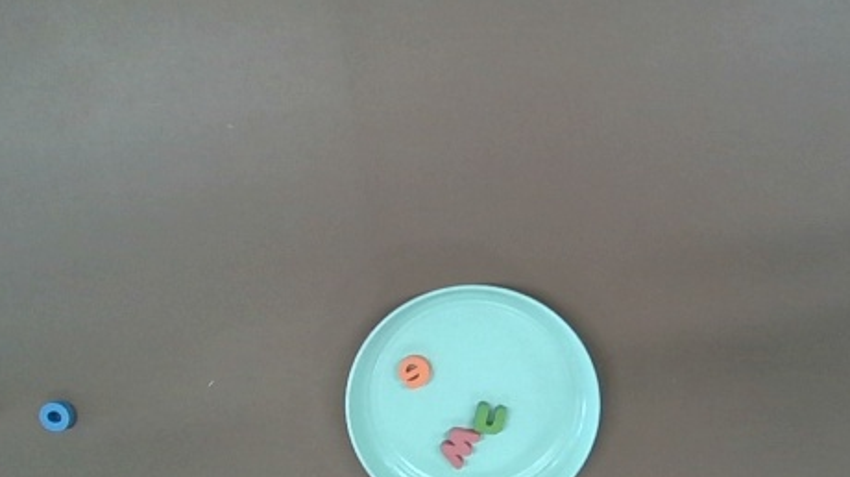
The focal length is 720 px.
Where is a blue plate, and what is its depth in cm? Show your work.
Location: (496, 346)
Endpoints: (346, 404), (599, 404)
Size in pixels = 599 - 346 = 253 px
Physical size: about 19.8 cm
Distance from the camera = focal length * physical size / size in pixels = 720 * 19.8 / 253 = 56.3 cm
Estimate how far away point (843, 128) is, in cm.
54.0
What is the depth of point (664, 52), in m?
0.53
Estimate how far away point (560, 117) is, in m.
0.54
